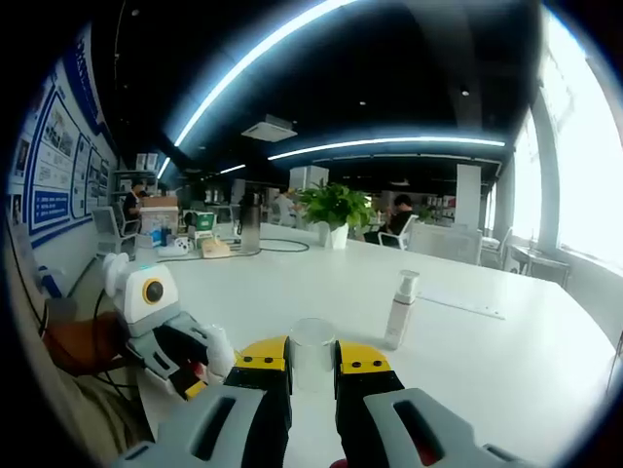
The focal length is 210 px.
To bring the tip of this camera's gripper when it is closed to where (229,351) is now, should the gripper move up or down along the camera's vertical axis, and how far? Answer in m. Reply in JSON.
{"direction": "down", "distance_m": 0.028}

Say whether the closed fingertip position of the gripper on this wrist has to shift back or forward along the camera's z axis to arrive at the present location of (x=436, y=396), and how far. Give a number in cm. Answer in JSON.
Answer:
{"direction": "forward", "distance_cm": 3.7}

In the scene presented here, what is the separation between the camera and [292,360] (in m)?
0.094

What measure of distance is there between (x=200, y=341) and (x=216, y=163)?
19.831 feet

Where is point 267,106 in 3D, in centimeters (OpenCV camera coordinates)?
(-91.6, -231.7, 295.0)

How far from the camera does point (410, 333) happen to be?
31.2 centimetres

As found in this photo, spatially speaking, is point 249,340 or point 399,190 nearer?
point 249,340

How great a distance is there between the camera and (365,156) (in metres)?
4.981

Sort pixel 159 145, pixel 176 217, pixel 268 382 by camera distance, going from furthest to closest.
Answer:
pixel 159 145
pixel 176 217
pixel 268 382

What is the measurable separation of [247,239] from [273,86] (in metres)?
2.787

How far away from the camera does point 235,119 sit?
130.72 inches

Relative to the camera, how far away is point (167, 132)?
334.2 centimetres

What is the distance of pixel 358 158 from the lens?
5.202m

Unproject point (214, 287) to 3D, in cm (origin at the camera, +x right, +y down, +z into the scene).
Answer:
(-25.1, 11.0, 43.9)

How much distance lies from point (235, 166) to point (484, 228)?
6.992 meters

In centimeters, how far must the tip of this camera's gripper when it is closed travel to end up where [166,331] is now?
17.9

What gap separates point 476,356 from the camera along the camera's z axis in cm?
22.1

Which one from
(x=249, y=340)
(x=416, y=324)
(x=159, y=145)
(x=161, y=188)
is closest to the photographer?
(x=249, y=340)

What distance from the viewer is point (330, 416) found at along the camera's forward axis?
0.153m

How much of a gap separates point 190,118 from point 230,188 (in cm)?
246.6

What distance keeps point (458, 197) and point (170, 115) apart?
668.2cm

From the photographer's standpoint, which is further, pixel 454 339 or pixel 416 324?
pixel 416 324

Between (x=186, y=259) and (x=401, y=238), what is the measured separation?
261.1cm

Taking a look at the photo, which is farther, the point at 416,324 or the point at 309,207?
the point at 309,207

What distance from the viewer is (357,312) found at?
0.393 metres

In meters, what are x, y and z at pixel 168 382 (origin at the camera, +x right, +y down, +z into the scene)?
(-0.127, 0.119, 0.106)

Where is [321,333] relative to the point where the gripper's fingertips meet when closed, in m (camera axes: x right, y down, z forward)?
(-0.011, -0.009, -0.032)
